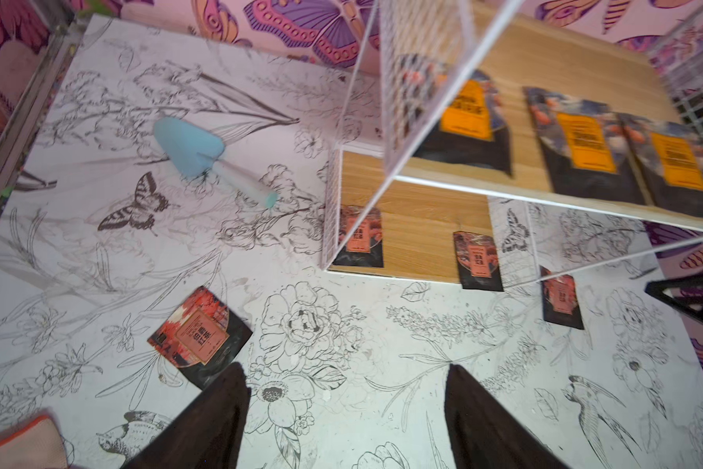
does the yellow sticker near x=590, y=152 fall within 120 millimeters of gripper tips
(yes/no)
no

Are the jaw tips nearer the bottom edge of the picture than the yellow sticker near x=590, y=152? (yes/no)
yes

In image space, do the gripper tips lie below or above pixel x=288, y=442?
above

